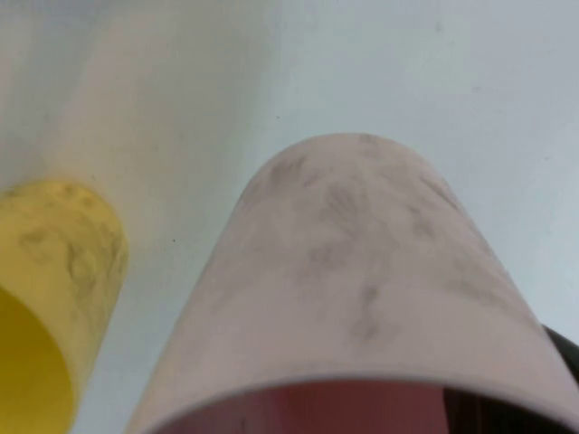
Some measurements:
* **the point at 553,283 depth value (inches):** 10.1
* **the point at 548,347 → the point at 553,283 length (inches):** 7.0
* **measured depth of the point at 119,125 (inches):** 9.5
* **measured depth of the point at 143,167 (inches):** 9.8
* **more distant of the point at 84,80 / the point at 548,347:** point at 84,80
